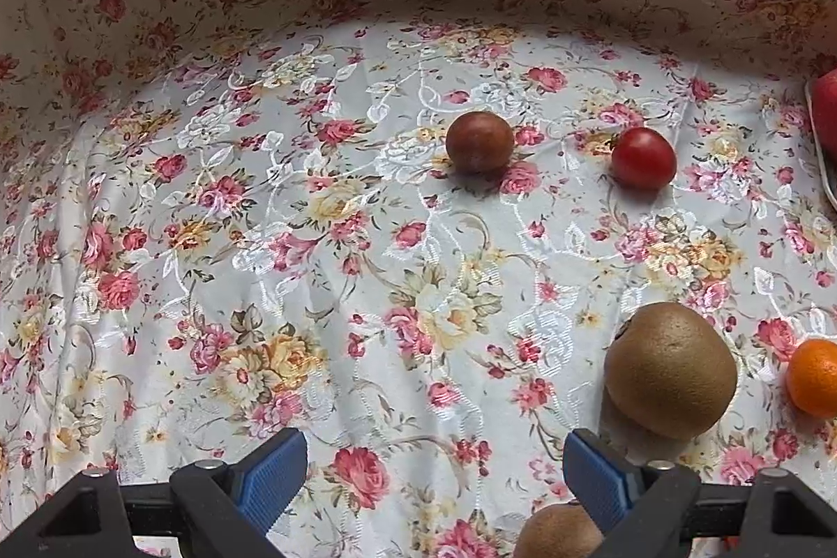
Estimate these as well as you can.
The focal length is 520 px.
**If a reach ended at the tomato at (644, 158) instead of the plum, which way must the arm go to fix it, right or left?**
left

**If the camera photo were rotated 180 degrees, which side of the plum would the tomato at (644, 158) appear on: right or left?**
left

